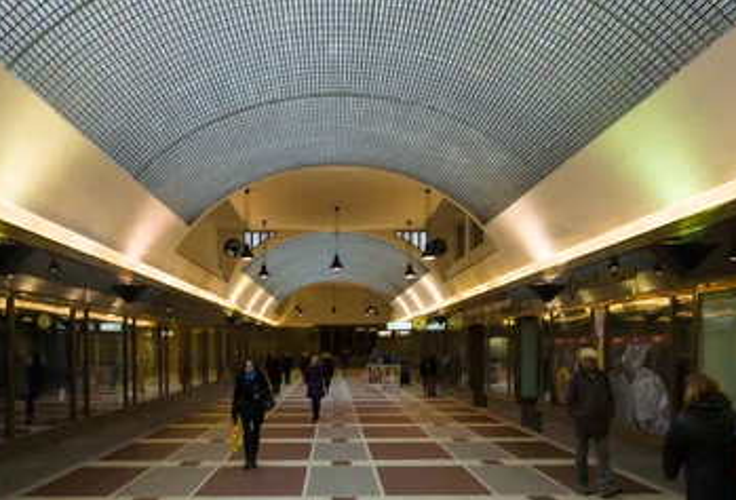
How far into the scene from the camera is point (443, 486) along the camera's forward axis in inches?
440

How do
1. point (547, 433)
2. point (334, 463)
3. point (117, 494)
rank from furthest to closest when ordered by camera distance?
point (547, 433)
point (334, 463)
point (117, 494)

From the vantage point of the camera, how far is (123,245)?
17.3 m

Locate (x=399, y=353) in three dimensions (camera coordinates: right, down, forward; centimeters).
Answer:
(181, 596, 5431)

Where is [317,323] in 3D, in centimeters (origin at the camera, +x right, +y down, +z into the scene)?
(-375, 546, 6956)

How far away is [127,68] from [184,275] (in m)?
12.4

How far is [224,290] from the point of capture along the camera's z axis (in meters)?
33.4

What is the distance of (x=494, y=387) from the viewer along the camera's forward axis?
23.2 meters

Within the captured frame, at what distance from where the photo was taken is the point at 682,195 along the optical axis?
1124 cm

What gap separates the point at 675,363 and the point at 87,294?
27.8 feet

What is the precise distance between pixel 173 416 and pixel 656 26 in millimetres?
15317

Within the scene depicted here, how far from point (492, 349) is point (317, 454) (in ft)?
33.3

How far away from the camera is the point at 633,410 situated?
12680 millimetres

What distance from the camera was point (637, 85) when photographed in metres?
11.5

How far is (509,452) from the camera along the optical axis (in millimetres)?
14722

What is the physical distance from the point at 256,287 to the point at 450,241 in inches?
597

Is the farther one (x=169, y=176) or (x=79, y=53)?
(x=169, y=176)

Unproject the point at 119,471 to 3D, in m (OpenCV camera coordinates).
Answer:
(-3.39, 3.01, 12.70)

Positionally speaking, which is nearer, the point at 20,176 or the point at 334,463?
the point at 20,176

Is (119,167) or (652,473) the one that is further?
(119,167)

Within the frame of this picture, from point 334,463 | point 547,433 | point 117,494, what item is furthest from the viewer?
point 547,433

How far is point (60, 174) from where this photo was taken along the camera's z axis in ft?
39.9

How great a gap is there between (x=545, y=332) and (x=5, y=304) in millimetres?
10173
